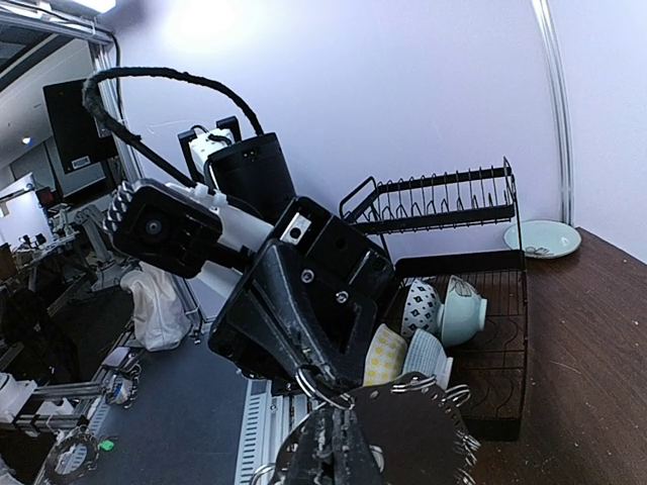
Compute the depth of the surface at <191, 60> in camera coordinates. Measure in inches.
About 23.8 inches from the camera.
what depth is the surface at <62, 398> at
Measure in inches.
About 23.5 inches.
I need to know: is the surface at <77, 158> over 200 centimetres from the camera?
No
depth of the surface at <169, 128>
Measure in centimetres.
I'd estimate 65.0 centimetres.
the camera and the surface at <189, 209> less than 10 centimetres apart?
No
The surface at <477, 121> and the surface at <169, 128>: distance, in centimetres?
Around 68.4 centimetres, point to point.
